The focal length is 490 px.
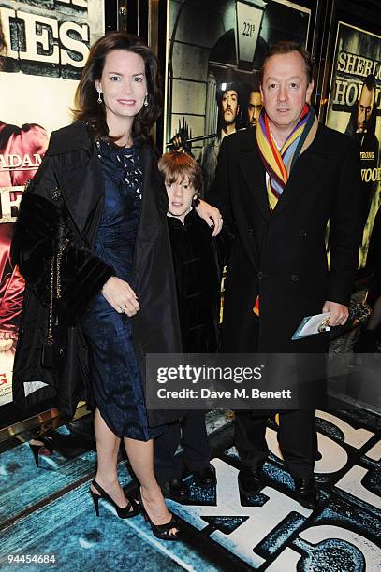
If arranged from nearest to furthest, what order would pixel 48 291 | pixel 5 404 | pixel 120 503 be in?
pixel 48 291, pixel 120 503, pixel 5 404

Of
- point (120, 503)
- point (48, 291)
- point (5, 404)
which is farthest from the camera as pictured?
point (5, 404)

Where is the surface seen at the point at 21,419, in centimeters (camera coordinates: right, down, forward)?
(-95, 75, 275)

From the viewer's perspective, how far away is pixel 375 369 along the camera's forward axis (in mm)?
3705

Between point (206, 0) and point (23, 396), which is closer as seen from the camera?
point (23, 396)

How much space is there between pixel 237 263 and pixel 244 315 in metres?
0.24

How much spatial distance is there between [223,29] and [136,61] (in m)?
1.62

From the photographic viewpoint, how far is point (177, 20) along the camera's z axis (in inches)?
107

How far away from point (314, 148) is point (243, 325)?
0.81 meters

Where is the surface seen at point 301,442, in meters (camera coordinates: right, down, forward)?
(0.52, 0.73, 2.28)

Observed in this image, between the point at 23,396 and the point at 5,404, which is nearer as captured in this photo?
the point at 23,396

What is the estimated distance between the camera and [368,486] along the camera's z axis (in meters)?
2.44

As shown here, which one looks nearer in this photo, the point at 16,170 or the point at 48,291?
the point at 48,291

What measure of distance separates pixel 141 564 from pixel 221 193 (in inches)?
62.7

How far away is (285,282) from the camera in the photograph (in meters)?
2.08

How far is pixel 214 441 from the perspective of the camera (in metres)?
2.75

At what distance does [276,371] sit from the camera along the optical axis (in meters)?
2.25

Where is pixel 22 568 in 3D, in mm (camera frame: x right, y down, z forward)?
(-651, 1101, 1897)

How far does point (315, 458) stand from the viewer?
7.62 feet

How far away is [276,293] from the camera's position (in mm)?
2086

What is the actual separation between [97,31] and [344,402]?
2629 millimetres

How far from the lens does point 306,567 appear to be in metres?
1.94

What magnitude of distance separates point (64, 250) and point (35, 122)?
3.29 feet
